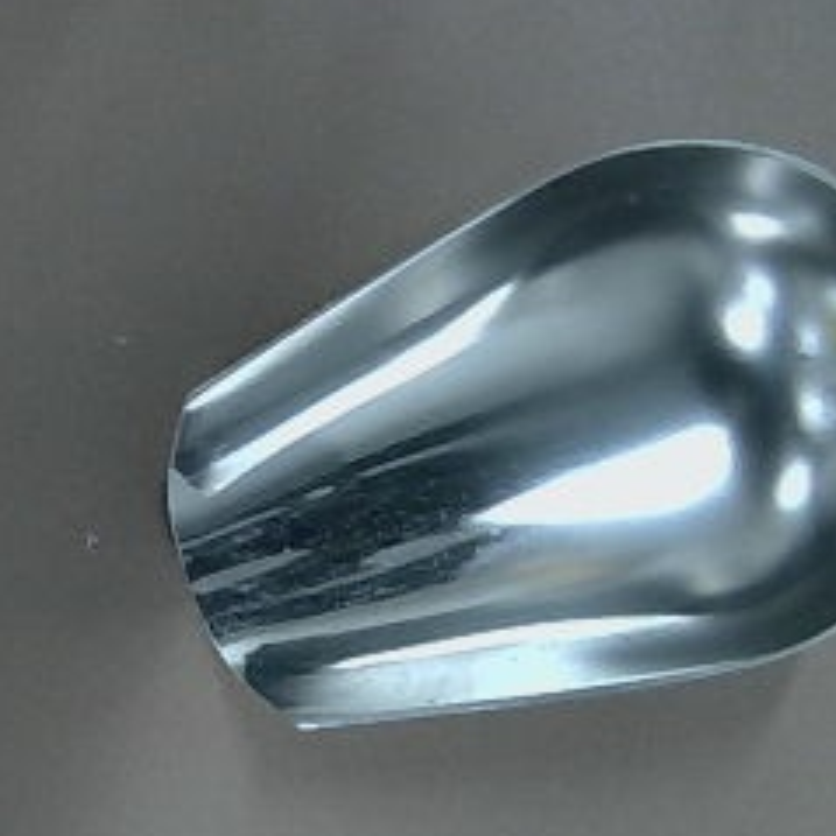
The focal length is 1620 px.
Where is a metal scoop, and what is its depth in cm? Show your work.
Location: (638, 435)
Endpoints: (708, 144), (780, 653)
Size in pixels = √((780 - 708)² + (653 - 144)²) = 514 px
Real size ≈ 9.4 cm
Distance from the camera = focal length · real size / size in pixels = 1620 · 9.4 / 514 = 29.6 cm
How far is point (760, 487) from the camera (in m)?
0.304
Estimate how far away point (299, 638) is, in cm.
31.9
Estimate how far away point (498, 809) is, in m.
0.329
